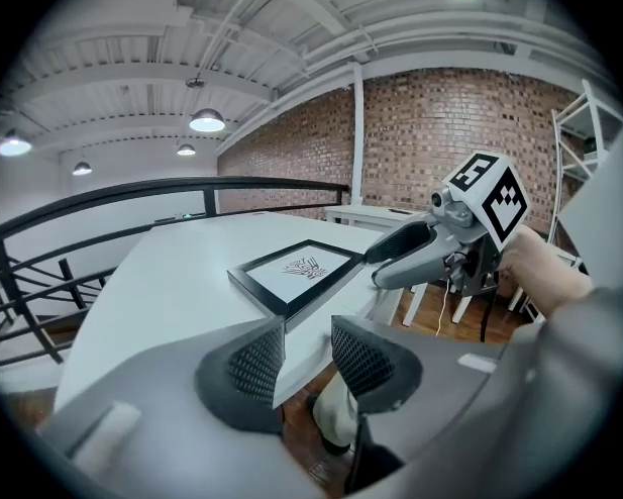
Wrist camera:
Prompt: which is deeper the point at 309,347 or the point at 306,132
Response: The point at 306,132.

Prompt: Is the point at 382,166 more than 10 feet from where the picture was taken?
Response: No.

Prompt: The point at 358,182 vs the point at 193,164: is the first one nearer the camera?
Response: Yes.

Prompt: In terms of depth, which comes first from the camera: the point at 354,269 or the point at 358,212?
Response: The point at 354,269.

Prompt: Can you estimate how far the point at 358,212 is from the point at 354,269? Round it.
Response: About 3 feet.

Prompt: The point at 358,182 and the point at 193,164: distance? Round it.
Response: About 18 feet.

